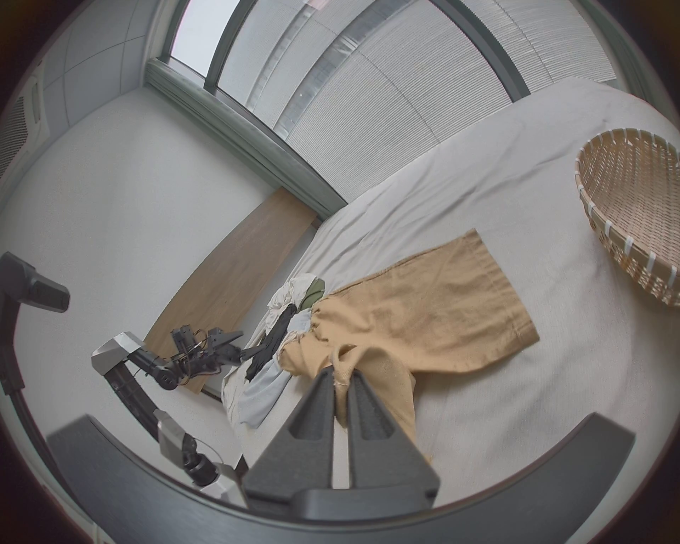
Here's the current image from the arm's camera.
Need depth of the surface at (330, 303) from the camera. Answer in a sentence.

In camera coordinates, the surface at (330, 303) has a depth of 19.3 inches.

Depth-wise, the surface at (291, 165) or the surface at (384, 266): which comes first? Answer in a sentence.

In this photo, of the surface at (291, 165) and the surface at (384, 266), the one closer to the camera is the surface at (384, 266).

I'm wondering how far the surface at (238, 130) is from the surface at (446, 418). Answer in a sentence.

The surface at (238, 130) lies at a distance from the surface at (446, 418) of about 67.9 inches.

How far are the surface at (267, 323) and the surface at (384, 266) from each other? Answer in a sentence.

The direct distance between the surface at (267, 323) and the surface at (384, 266) works out to 21.2 inches.

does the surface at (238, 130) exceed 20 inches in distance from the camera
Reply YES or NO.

YES

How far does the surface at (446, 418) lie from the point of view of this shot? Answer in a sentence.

Along the camera's viewing axis, the surface at (446, 418) is 6.2 inches out.

